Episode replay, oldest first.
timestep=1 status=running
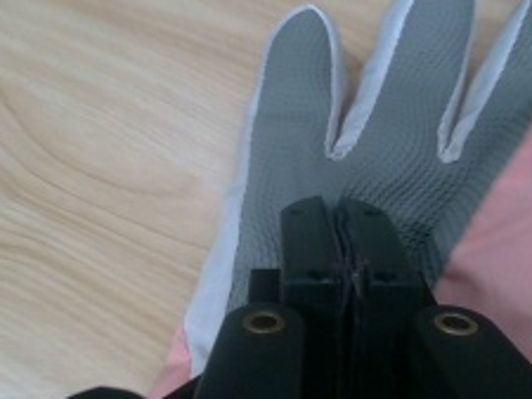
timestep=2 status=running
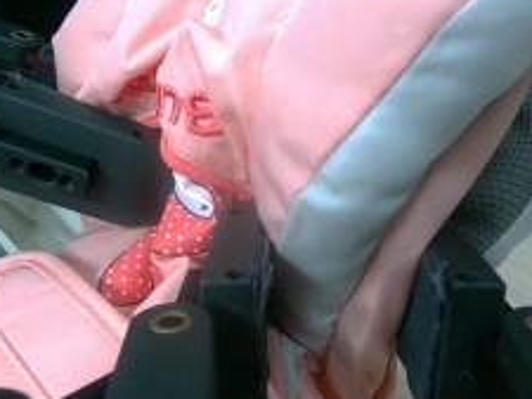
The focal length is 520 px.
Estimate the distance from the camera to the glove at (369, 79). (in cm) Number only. 6.7
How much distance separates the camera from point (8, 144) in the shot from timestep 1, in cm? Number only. 17.8
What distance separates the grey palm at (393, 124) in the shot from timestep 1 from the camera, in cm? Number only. 13.9
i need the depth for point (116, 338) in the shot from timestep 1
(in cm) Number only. 14.3
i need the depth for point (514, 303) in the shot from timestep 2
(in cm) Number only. 26.0
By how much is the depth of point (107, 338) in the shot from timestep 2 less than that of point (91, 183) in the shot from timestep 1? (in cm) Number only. 8.1
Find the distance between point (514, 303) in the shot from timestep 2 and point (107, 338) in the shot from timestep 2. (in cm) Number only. 23.5
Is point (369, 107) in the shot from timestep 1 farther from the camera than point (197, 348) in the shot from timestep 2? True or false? true
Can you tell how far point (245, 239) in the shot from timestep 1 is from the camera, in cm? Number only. 12.0
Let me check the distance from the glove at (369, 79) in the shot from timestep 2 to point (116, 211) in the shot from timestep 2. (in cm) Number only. 6.4
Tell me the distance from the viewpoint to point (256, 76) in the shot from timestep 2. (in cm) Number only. 8.1
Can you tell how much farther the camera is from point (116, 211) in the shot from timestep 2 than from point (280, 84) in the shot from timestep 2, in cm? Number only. 3.2
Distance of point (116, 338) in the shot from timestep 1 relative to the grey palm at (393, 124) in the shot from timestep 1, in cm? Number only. 9.7
